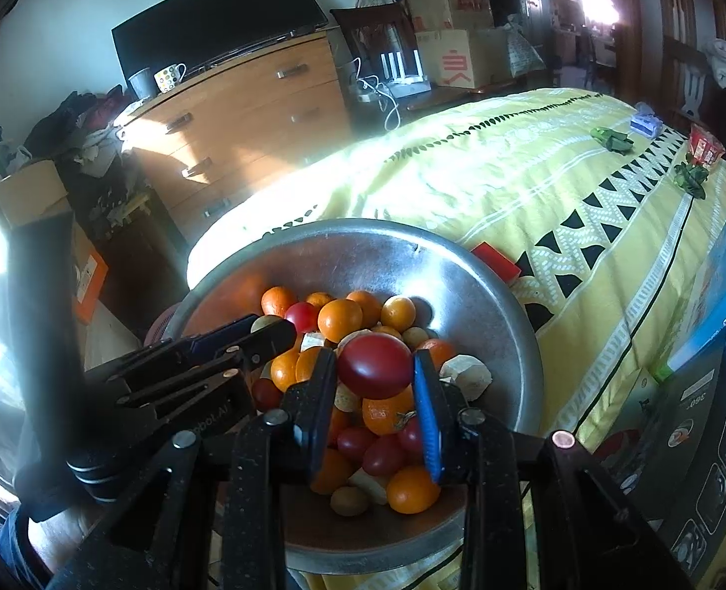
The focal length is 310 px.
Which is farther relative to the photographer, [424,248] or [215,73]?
[215,73]

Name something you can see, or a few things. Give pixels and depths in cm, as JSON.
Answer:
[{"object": "bowl", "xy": [474, 289], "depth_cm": 24.2}, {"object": "tomato", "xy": [375, 366], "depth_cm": 11.2}]

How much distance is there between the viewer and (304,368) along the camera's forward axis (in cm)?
20.2

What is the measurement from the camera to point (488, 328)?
0.227 metres

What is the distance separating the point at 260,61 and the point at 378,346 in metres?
1.082

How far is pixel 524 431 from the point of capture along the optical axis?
15.6 cm

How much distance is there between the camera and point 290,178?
535 millimetres

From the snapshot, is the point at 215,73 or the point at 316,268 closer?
the point at 316,268

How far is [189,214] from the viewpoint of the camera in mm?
960

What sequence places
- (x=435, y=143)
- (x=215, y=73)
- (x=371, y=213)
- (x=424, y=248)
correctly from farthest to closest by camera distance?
(x=215, y=73) > (x=435, y=143) > (x=371, y=213) > (x=424, y=248)

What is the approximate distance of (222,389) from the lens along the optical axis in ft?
0.342

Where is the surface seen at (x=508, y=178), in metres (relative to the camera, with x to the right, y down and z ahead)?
(0.231, -0.185, 0.422)

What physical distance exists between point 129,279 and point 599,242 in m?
1.405

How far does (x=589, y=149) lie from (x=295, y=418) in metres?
0.700

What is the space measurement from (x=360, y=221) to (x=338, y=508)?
0.246 metres

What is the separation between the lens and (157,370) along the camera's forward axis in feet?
0.473

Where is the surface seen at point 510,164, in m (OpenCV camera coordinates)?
(0.253, -0.225, 0.447)

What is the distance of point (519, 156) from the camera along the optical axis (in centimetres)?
45.9
